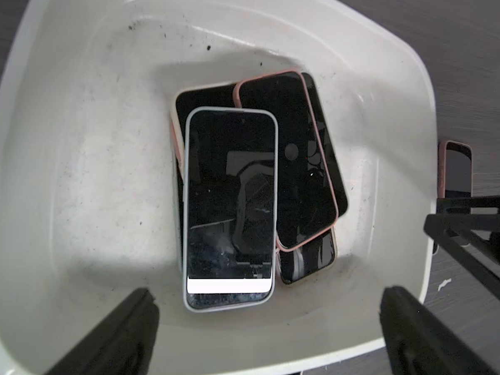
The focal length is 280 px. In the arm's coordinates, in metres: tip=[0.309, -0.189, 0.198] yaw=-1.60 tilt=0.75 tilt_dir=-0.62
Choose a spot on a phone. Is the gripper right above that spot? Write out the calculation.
Phone: at (232, 137)
Going straight down, the gripper lands at: (182, 243)
Gap right in the image ≈ 0.034 m
Gap up in the image ≈ 0.075 m
Image right, in the arm's axes = (cos(yaw), sin(yaw)) = (cos(-1.60), sin(-1.60)) = (-0.029, -1.000)
Image up, in the arm's axes = (-sin(yaw), cos(yaw)) = (1.000, -0.029)
Move = gap right · image right + gap up · image up = 0.034 · (-0.029, -1.000) + 0.075 · (1.000, -0.029) = (0.074, -0.036) m
New position = tip + move = (0.309, -0.189) + (0.074, -0.036) = (0.383, -0.225) m
Length of the move = √(0.074² + (-0.036)²) = 0.082 m
Lined up (within 0.02 m)? 0.082 ≥ 0.02, so no
